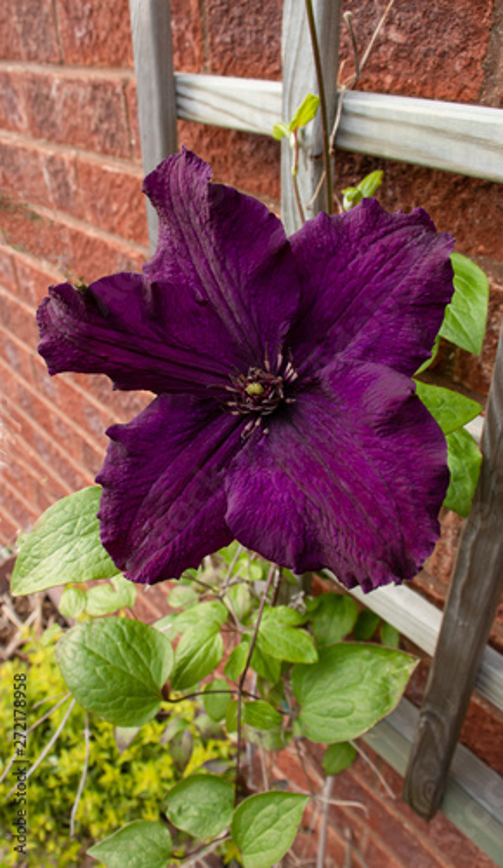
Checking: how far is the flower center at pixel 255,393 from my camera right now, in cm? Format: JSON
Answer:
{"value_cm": 26}
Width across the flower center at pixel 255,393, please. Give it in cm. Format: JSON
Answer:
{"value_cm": 2}
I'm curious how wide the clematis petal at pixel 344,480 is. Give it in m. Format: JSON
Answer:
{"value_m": 0.06}
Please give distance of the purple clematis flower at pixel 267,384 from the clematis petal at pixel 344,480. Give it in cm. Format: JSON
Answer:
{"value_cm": 4}
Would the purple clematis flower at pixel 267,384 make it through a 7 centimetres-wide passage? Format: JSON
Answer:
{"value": false}
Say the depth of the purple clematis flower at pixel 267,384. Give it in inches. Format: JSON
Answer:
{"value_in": 10}
